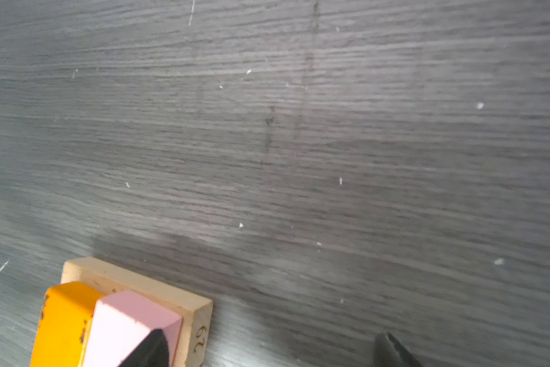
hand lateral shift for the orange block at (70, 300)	left: 0.079 meters
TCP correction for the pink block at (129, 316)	left: 0.049 meters, then up: 0.003 meters
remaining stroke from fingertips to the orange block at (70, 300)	0.021 meters
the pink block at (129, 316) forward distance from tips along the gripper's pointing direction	0.009 meters
